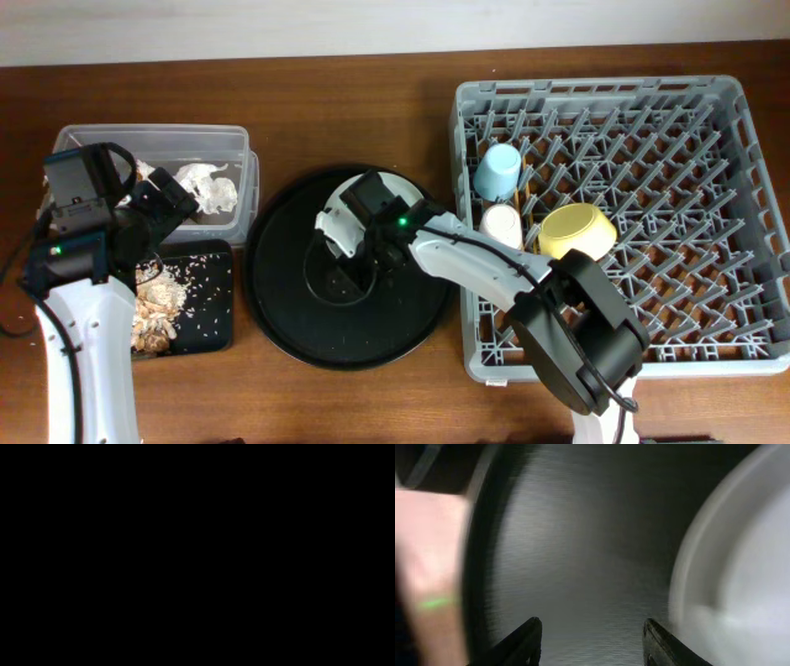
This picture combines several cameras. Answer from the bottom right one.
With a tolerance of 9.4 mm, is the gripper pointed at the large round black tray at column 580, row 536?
no
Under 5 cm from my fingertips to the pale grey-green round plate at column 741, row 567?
no
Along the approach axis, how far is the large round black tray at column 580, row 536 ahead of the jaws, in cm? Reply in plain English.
The fingertips would draw even with the large round black tray at column 580, row 536 after a forward move of 6.6 cm.
